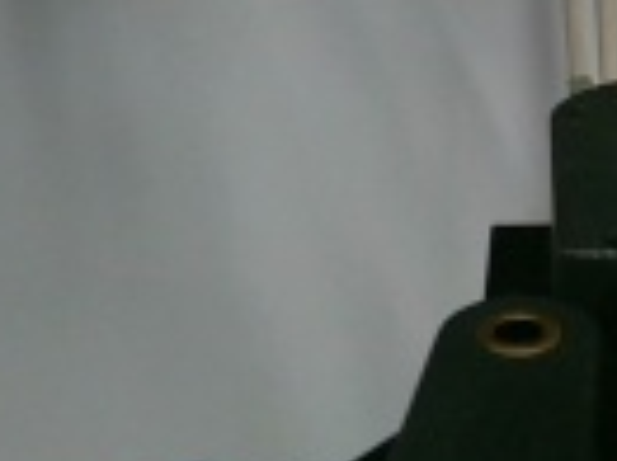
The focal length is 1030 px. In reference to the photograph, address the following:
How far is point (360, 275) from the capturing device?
9.66 inches

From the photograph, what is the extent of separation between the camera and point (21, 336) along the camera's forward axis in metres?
0.253

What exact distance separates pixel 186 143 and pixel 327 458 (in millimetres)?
95

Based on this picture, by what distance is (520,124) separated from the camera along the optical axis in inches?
10.29

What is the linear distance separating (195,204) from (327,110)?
1.63 inches

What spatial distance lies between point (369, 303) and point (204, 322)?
3.7 cm

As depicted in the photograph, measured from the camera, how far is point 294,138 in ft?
0.893

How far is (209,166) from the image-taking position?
272 millimetres

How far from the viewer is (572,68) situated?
0.867 ft

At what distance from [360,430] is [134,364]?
2.09 inches

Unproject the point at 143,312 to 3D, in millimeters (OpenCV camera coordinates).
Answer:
(-35, 18, 251)

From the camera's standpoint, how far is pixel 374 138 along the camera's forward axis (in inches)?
10.52

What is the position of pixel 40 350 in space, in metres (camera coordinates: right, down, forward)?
(-0.056, 0.025, 0.250)

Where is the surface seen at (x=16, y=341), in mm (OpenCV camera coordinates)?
(-62, 23, 253)

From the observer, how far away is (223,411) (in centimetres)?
23.3

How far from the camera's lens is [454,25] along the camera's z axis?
0.285m
